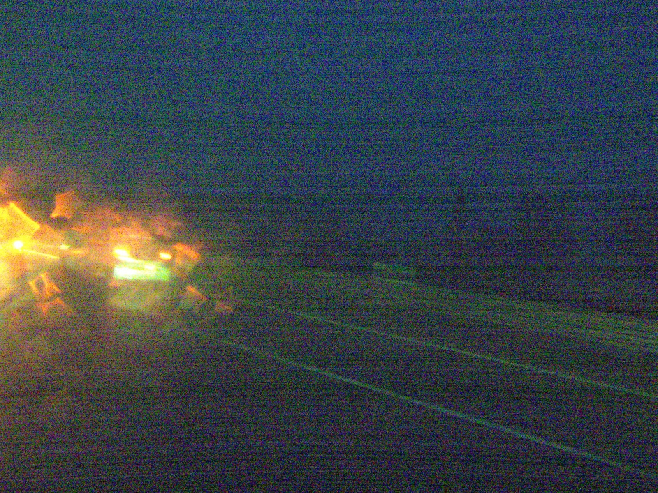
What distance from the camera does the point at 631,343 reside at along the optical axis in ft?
30.5

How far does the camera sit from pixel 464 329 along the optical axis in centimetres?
1118

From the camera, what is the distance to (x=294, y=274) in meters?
14.7

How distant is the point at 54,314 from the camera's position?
22.3ft

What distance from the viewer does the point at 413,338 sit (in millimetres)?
8857

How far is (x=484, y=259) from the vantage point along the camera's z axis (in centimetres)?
1529

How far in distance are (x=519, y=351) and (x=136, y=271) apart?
986cm

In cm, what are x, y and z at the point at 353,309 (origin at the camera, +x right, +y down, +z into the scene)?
(77, 195, 1299)

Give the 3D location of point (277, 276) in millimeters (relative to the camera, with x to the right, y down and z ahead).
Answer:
(-1882, 1062, 14987)

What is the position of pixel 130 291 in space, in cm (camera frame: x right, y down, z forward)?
(-491, 107, 1014)

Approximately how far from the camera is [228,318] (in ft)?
28.0

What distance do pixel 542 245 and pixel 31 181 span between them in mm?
38638

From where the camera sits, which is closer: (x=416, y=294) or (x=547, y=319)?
(x=547, y=319)

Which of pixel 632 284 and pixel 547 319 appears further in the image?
pixel 632 284

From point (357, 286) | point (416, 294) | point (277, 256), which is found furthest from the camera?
point (277, 256)

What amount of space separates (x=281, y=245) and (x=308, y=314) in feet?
31.2

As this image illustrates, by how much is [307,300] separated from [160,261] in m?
5.17

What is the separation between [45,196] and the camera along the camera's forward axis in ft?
114

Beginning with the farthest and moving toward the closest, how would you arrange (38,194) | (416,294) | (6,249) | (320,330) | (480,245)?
(38,194)
(480,245)
(416,294)
(320,330)
(6,249)

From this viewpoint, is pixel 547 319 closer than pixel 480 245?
Yes

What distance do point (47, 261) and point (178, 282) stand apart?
4.18 m

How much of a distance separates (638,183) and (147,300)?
9554 millimetres

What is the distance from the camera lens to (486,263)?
15.3m
